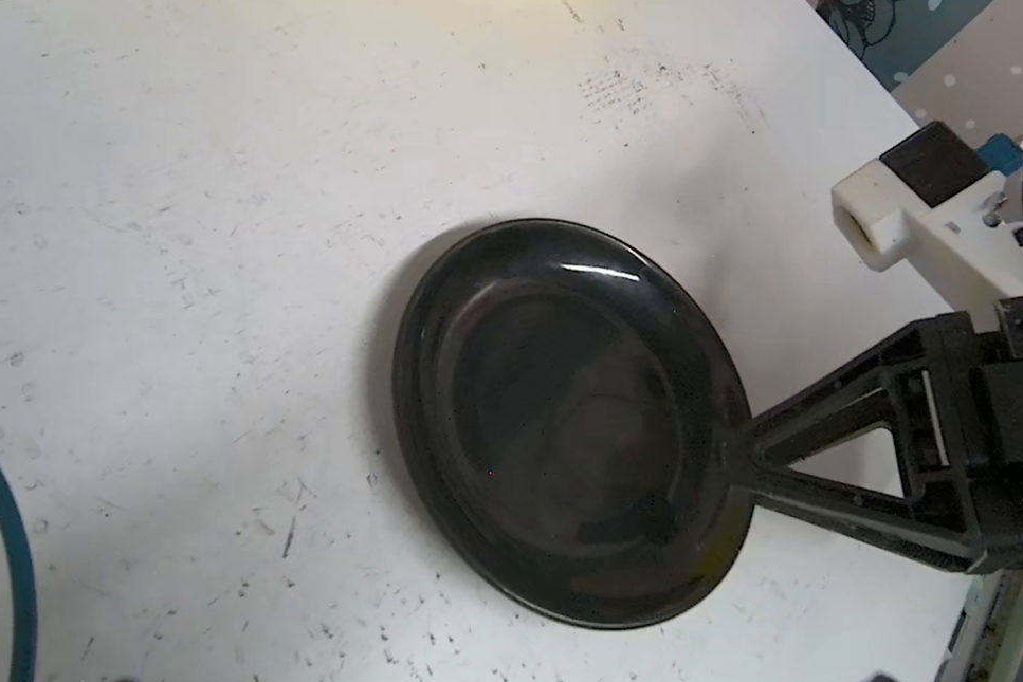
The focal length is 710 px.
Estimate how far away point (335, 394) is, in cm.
24.8
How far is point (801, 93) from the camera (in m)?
0.463
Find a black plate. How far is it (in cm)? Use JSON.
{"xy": [569, 397], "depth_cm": 28.4}
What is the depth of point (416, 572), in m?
0.232
